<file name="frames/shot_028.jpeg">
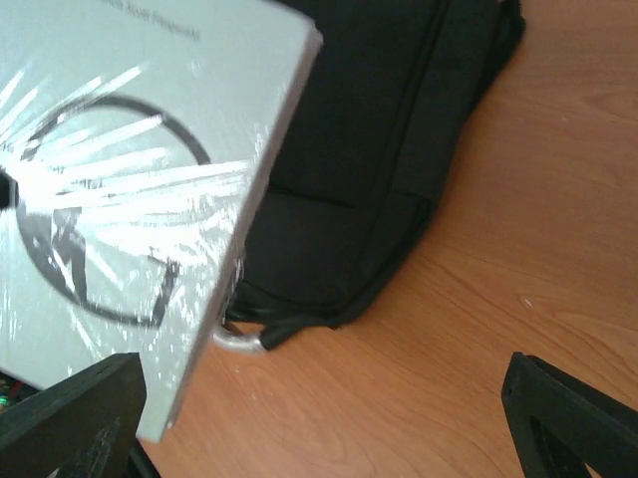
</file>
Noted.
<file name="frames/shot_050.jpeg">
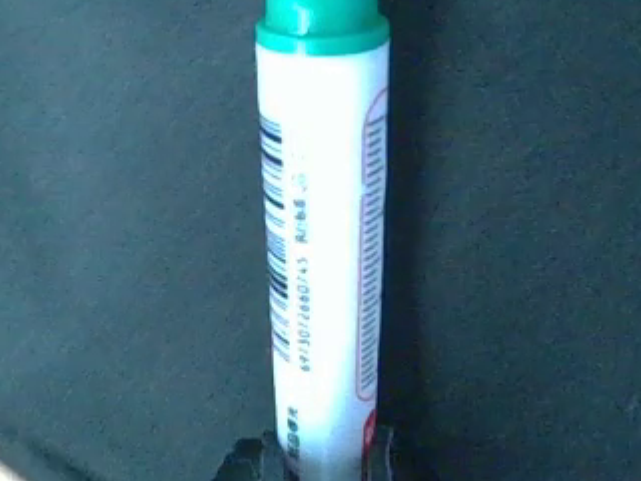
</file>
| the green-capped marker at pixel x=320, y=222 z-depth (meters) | 0.075 |
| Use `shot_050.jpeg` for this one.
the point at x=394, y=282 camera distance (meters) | 0.099 |
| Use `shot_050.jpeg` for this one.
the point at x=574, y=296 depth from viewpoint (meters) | 0.094 |
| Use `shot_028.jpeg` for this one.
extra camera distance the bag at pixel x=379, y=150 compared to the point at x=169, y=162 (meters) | 0.192 |
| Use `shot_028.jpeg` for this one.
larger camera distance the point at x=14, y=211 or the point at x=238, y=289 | point at x=238, y=289 |
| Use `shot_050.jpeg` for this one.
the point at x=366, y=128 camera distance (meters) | 0.072 |
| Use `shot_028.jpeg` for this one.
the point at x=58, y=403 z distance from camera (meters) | 0.068 |
